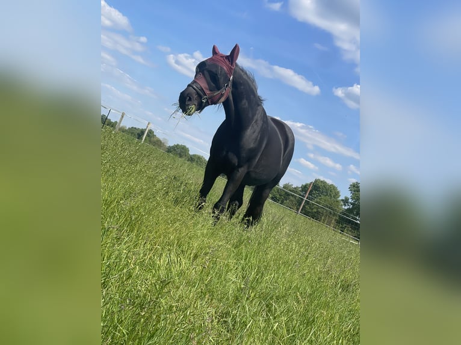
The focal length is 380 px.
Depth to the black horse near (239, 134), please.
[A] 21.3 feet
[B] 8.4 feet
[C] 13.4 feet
[C]
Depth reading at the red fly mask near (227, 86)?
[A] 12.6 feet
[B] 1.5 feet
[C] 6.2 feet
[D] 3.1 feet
[A]
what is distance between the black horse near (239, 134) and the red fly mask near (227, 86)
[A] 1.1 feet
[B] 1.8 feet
[B]
